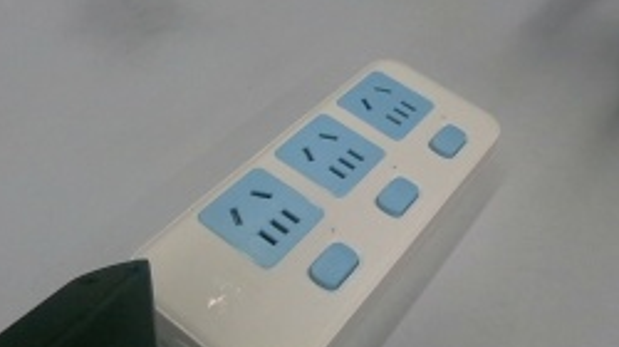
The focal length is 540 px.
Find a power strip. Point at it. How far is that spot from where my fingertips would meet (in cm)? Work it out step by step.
Where the fingertips would meet: pixel (400, 281), depth ~ 11.4 cm
Power strip: pixel (276, 259), depth ~ 18.7 cm
Forward = object depth - fingertip depth = 18.7 - 11.4 = 7.3 cm
Right of the fingertips ~ -3.7 cm
Down from the fingertips ~ -0.3 cm
Total distance = sqrt(forward**2 + right**2 + down**2) = sqrt(7.3**2 + (-3.7)**2 + (-0.3)**2) = 8.2 cm
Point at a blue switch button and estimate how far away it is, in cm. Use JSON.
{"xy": [333, 266], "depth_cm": 18.8}
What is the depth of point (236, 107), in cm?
26.7
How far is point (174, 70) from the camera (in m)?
0.275
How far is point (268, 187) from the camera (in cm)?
20.4
